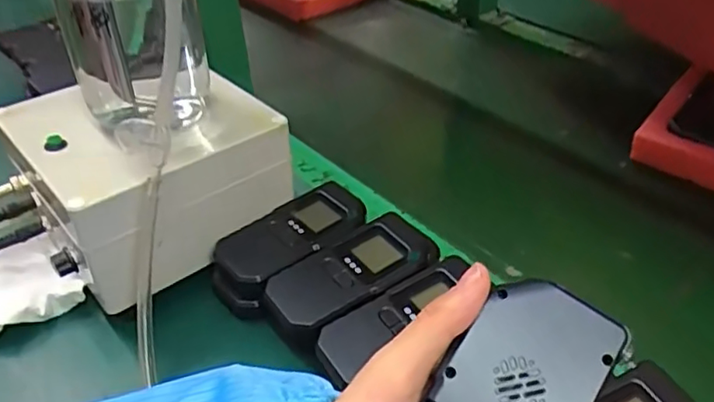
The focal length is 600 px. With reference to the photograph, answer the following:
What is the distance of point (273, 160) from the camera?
43.8cm

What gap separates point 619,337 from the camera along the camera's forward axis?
24.6cm

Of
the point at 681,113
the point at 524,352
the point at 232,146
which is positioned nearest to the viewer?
the point at 524,352

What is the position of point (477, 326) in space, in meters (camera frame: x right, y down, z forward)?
(0.049, 0.051, 0.246)

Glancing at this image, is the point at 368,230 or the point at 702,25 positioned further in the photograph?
the point at 702,25

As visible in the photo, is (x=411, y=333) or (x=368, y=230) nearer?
(x=411, y=333)

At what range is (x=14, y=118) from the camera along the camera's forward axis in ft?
1.425

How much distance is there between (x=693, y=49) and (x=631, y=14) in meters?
0.119

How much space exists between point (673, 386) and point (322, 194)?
0.262 meters

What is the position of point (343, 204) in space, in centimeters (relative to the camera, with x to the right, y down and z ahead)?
(-1.1, 0.2, 46.0)

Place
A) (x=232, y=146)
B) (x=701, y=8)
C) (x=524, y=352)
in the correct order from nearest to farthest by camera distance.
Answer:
(x=524, y=352) < (x=232, y=146) < (x=701, y=8)

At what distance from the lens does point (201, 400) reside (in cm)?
27.8

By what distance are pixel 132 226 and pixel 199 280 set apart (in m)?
0.072

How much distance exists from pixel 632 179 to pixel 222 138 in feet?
1.299

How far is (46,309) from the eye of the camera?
41.5 cm

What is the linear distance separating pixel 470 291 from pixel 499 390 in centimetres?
4.0

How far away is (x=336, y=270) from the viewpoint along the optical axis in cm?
40.4

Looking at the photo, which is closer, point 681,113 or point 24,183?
point 24,183

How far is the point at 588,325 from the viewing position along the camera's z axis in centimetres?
24.6

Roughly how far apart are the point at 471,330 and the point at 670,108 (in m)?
0.443

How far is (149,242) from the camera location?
0.385 meters

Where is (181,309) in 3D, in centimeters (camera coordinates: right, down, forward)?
(-12.5, 7.7, 42.9)

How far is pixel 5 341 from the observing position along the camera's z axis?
1.332ft
